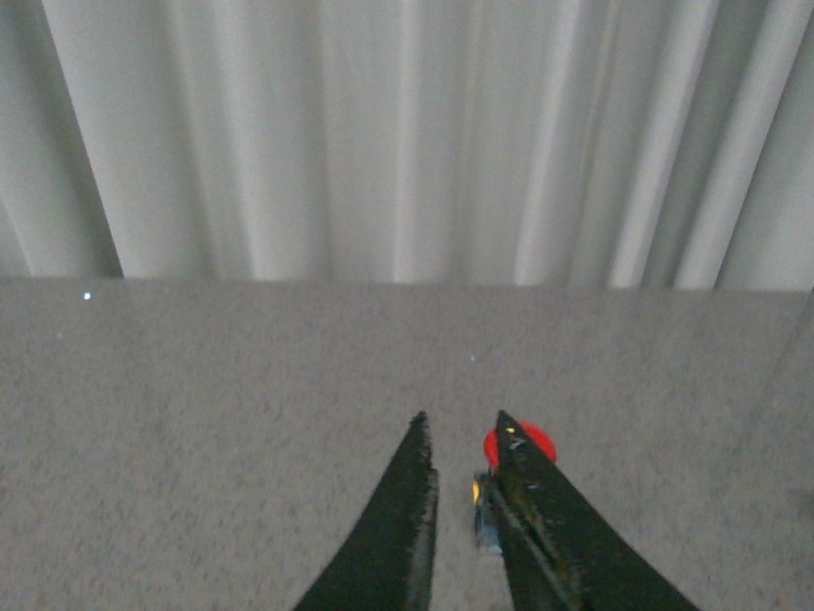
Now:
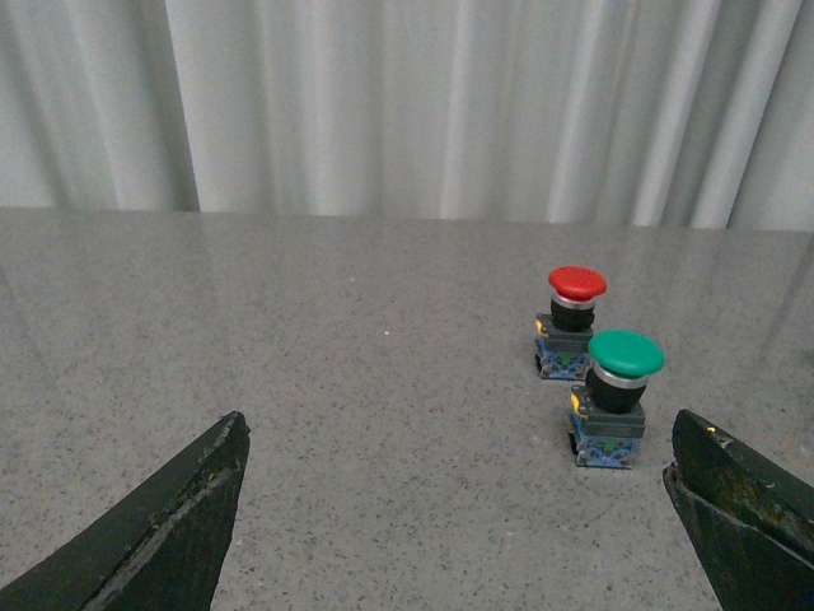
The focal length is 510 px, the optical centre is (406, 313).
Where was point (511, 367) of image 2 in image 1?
[446, 532]
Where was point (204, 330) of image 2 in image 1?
[82, 473]
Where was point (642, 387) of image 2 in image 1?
out of view
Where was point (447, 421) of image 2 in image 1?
out of view
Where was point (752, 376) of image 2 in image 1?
[740, 539]
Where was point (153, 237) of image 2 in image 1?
[61, 317]
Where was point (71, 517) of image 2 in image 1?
out of view
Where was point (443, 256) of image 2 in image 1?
[388, 341]
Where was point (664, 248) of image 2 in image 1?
[644, 322]
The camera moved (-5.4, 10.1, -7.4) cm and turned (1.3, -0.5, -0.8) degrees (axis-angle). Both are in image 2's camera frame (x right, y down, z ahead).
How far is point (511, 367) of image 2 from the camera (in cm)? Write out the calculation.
Match in image 1: (446, 532)
Lens distortion: small
Without the rotation = (446, 532) rotated by (-1.3, 0.5, 0.8) degrees = (448, 547)
Parallax in y = 547 - 367 = 180 px
Pixels from centre = 547 - 313 = 234 px
Depth = (focal length · move down - pixels from centre · move ahead) / parallax = (510 · 10.1 - 234 · (-7.4)) / 180 = (5151 - (-1731.6)) / 180 = 6882.6 / 180 = 38.2 cm
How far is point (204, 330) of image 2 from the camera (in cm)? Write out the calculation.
Match in image 1: (82, 473)
Lens distortion: small
Without the rotation = (82, 473) rotated by (-1.3, 0.5, 0.8) degrees = (84, 480)
Parallax in y = 480 - 330 = 150 px
Pixels from centre = 480 - 313 = 167 px
Depth = (focal length · move down - pixels from centre · move ahead) / parallax = (510 · 10.1 - 167 · (-7.4)) / 150 = (5151 - (-1235.8)) / 150 = 6386.8 / 150 = 42.6 cm
